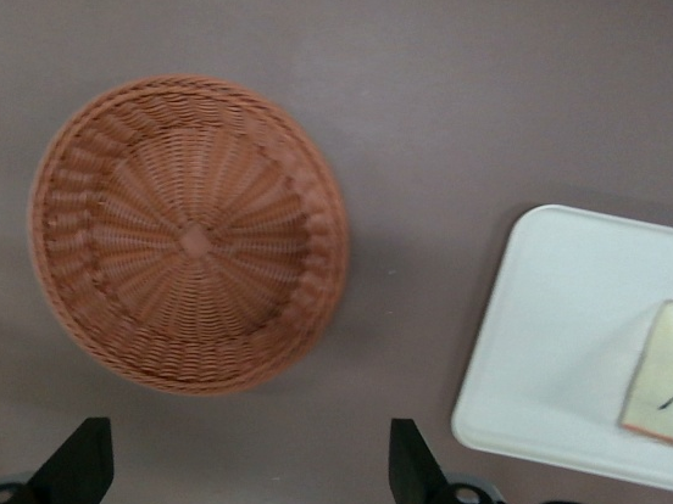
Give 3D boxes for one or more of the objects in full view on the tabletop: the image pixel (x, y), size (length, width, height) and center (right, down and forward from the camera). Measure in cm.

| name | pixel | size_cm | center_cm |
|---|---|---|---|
| brown wicker basket | [188, 234] | [28.3, 28.2, 5.8] | [-13.7, -1.1, 44.3] |

